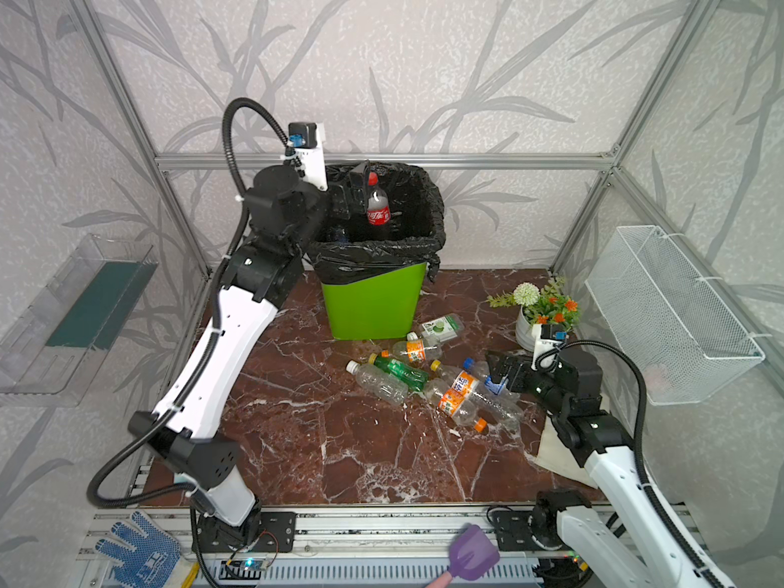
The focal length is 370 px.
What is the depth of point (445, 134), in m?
0.947
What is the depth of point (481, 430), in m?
0.869
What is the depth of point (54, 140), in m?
0.685
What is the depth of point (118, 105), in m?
0.840
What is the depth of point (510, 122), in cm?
92.3
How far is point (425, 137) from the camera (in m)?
0.950
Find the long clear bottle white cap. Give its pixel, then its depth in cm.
(372, 378), 92.1 cm
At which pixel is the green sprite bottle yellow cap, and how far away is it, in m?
(415, 378), 0.916 m
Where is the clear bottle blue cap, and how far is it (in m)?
(481, 389), 0.915 m
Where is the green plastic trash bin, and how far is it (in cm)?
(382, 304), 94.5 cm
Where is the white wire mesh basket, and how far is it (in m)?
(665, 341), 0.807 m
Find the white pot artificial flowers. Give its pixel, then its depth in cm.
(548, 305), 95.8 cm
